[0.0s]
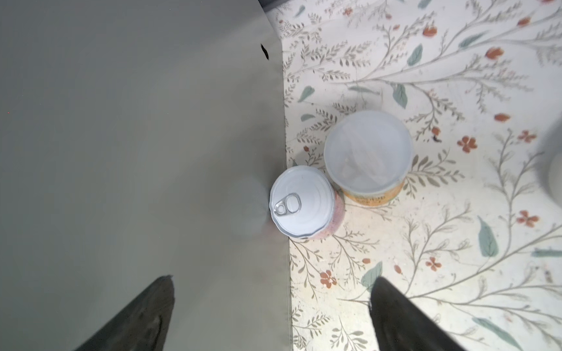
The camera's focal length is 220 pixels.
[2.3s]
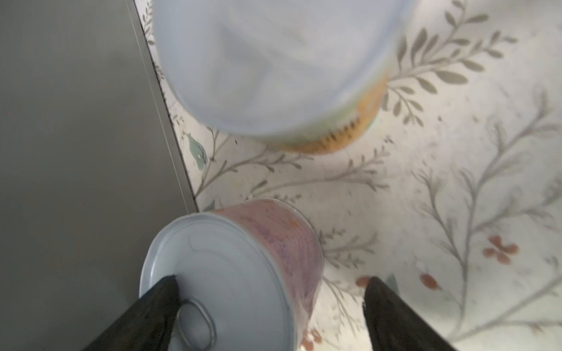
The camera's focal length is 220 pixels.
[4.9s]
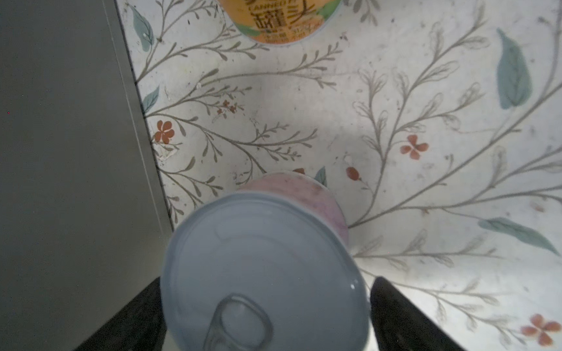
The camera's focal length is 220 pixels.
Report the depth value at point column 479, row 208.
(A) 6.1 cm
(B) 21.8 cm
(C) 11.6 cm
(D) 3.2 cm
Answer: C
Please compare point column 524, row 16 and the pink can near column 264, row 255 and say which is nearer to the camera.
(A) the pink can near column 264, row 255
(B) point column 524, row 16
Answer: A
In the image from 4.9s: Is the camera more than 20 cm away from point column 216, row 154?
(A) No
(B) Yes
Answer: A
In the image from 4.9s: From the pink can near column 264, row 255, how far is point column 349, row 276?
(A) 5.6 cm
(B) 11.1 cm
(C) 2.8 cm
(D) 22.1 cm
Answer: C
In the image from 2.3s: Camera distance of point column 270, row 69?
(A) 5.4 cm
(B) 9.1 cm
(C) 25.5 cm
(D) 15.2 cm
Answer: A
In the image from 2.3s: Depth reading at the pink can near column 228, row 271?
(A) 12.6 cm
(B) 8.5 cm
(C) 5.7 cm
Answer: B
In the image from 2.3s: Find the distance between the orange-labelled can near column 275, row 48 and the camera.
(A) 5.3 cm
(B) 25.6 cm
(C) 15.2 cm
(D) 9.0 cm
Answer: A
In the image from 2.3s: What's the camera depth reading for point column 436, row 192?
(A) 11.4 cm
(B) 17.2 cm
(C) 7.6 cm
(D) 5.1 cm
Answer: A
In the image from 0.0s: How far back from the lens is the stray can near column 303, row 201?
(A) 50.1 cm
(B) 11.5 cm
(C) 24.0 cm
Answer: C
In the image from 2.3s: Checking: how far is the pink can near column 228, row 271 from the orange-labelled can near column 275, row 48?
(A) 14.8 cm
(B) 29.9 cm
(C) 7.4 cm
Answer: C
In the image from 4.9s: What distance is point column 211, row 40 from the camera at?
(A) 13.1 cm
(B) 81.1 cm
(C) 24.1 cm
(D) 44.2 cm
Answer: A
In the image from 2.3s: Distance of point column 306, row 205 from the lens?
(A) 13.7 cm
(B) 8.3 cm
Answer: A
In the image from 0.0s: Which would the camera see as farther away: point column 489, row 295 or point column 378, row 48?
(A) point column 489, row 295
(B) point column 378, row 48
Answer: B
